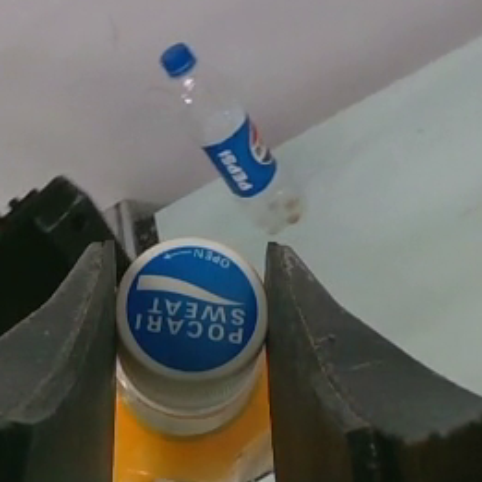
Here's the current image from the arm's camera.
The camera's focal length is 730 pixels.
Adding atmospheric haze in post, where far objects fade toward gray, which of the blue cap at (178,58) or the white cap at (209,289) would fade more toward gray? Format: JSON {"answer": "the blue cap"}
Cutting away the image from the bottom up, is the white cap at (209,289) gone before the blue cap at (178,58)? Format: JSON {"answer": "yes"}
